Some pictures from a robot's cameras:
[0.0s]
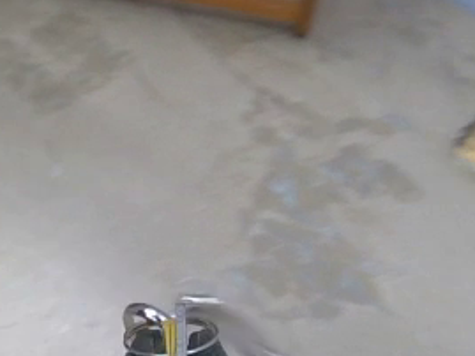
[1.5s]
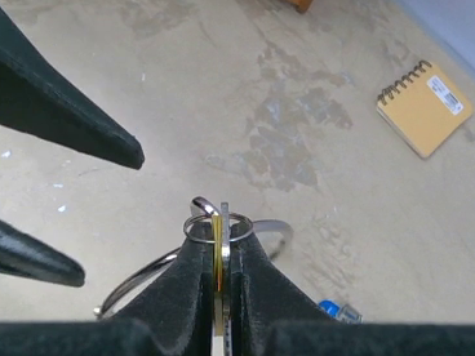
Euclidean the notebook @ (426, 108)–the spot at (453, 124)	3.7 centimeters
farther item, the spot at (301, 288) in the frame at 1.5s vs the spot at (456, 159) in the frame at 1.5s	the spot at (456, 159) in the frame at 1.5s
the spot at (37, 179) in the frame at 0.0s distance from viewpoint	41.2 centimeters
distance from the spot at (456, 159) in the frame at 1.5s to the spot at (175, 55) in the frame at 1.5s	33.2 centimeters
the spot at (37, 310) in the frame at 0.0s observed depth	36.0 centimeters
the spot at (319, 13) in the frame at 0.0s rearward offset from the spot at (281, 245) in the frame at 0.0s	13.1 centimeters
